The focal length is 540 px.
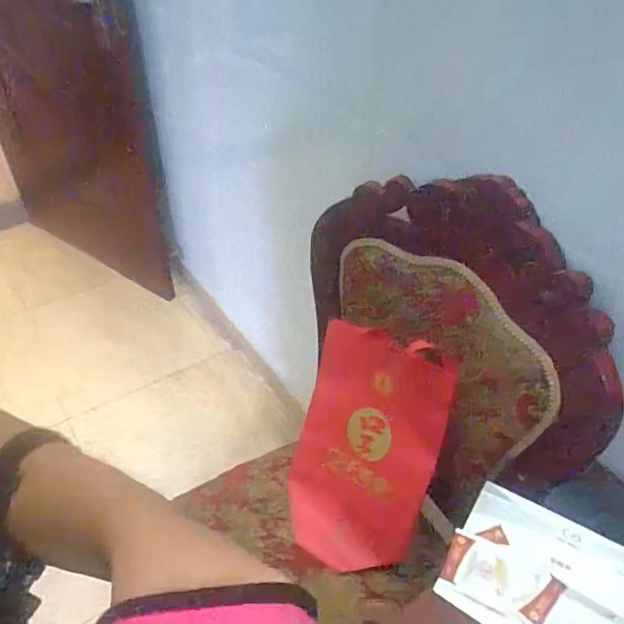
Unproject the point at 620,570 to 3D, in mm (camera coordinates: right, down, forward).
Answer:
(337, 282, 591)

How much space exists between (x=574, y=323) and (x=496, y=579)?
0.326m

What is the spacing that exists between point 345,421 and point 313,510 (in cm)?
16.4

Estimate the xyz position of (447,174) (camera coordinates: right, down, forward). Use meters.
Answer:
(0.184, -0.188, 0.740)

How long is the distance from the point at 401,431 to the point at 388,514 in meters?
0.142

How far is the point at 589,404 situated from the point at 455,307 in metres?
0.222

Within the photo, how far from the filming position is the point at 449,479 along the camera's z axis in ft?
2.815

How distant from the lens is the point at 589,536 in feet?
2.038

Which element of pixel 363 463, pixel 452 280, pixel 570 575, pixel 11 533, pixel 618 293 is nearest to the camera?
pixel 11 533

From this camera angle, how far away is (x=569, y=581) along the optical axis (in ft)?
1.945

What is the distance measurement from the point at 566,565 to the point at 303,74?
58.0 centimetres

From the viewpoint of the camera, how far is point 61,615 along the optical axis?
1.546 ft

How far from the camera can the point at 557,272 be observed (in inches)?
27.67

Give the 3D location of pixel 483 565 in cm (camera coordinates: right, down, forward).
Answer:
(19.3, 28.6, 61.1)

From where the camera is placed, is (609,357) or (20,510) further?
(609,357)

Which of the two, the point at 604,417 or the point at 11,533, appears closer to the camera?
the point at 11,533

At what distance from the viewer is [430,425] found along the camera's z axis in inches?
34.47

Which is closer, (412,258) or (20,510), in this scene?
(20,510)

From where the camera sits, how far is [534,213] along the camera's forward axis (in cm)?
70.4

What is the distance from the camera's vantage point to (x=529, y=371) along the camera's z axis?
0.735m

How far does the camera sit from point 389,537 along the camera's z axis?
901mm

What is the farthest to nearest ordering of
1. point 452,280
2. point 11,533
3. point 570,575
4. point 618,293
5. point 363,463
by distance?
point 363,463 > point 452,280 > point 618,293 > point 570,575 > point 11,533

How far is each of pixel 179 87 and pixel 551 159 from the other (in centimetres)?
44.2
